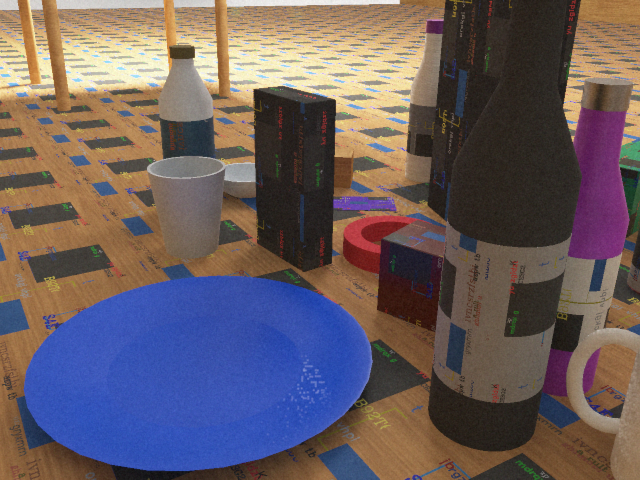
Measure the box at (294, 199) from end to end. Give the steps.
True span ≈ 18.5 cm
Edge pixels: (294, 89), (294, 266)
Apparent span = 266 − 89 = 177 px
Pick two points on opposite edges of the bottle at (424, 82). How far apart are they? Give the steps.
True span ≈ 23.3 cm
Edge pixels: (416, 181), (430, 19)
Apparent span = √((430 − 416)² + (181 − 19)²) = 163 px
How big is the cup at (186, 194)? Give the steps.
True span ≈ 11.9 cm
Edge pixels: (186, 156), (186, 258)
Apparent span = 258 − 156 = 102 px
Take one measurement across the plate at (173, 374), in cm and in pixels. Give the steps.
True span ≈ 25.6 cm
Edge pixels: (24, 390), (371, 355)
Apparent span = √((371 − 24)² + (390 − 355)²) = 349 px
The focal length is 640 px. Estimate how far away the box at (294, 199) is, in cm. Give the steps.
Depth = focal length × true span / apparent span = 640 × 18.5 / 177 = 66.9 cm
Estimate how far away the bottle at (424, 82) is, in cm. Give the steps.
Depth = focal length × true span / apparent span = 640 × 23.3 / 163 = 91.5 cm
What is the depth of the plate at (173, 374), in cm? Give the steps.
Depth = focal length × true span / apparent span = 640 × 25.6 / 349 = 46.9 cm
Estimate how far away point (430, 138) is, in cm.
93.7
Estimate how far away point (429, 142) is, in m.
0.939
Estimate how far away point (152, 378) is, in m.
0.490
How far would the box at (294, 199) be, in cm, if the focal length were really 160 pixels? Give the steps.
Depth = focal length × true span / apparent span = 160 × 18.5 / 177 = 16.7 cm
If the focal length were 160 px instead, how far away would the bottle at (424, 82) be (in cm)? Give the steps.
Depth = focal length × true span / apparent span = 160 × 23.3 / 163 = 22.9 cm
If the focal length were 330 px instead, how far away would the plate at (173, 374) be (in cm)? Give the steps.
Depth = focal length × true span / apparent span = 330 × 25.6 / 349 = 24.2 cm
